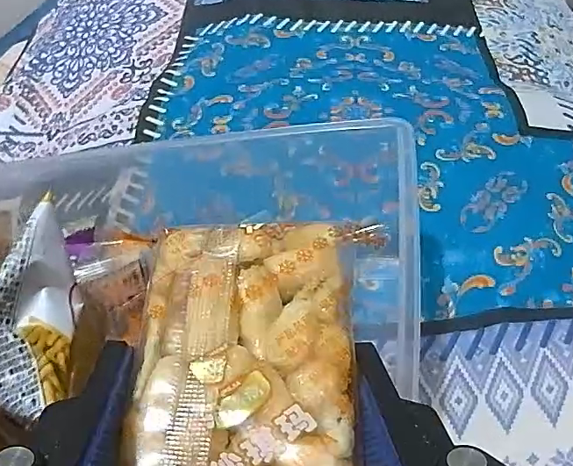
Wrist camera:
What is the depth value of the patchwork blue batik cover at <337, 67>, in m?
0.337 m, roughly.
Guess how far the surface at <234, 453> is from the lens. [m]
0.090 m from the camera.
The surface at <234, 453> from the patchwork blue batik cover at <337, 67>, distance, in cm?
They're about 28.9 cm apart.
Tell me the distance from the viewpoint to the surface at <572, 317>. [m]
Maybe 0.195 m.
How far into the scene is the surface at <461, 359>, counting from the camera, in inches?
That's 7.7 in.
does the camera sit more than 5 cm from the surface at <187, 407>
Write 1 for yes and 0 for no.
1
